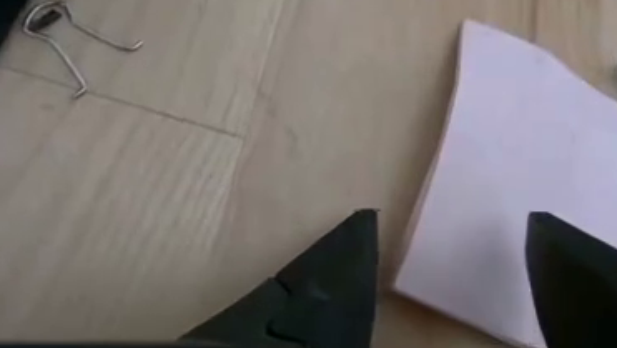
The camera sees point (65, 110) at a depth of 96 mm.
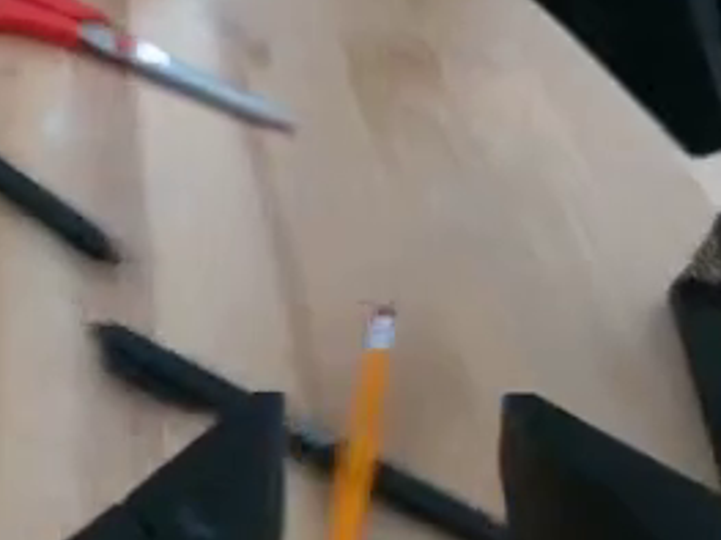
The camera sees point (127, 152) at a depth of 322 mm.
